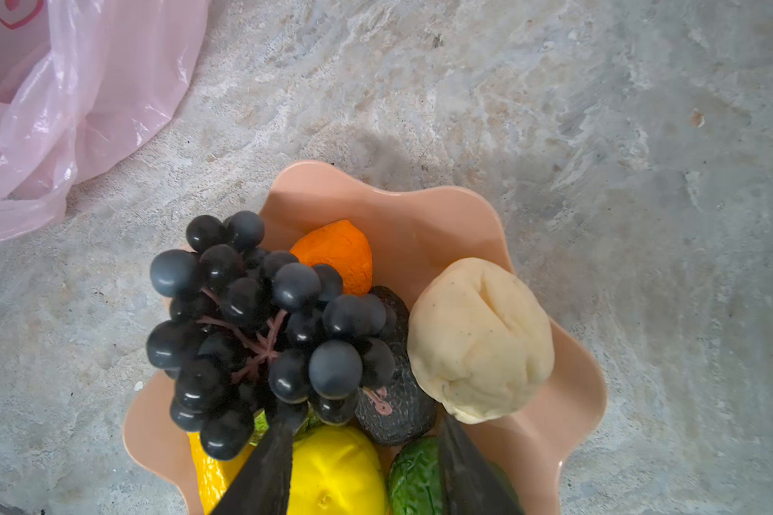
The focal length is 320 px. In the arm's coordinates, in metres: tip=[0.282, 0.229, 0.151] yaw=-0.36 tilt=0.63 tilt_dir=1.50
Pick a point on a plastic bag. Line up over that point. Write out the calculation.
Plastic bag: at (62, 30)
Where the gripper would land: (392, 368)
Error right in the picture: about -0.185 m
Error up in the picture: about 0.185 m
Picture right, in the arm's axes = (cos(yaw), sin(yaw)) = (cos(-0.36), sin(-0.36)) = (0.936, -0.352)
Picture up, in the arm's axes = (-sin(yaw), cos(yaw)) = (0.352, 0.936)
Move = error right * picture right + error up * picture up = -0.185 * (0.936, -0.352) + 0.185 * (0.352, 0.936) = (-0.108, 0.238) m
Target = tip + move = (0.282, 0.229) + (-0.108, 0.238) = (0.174, 0.467) m
Length of the move = sqrt((-0.108)^2 + 0.238^2) = 0.261 m
Already lined up (within 0.02 m)? 0.261 >= 0.02, so no
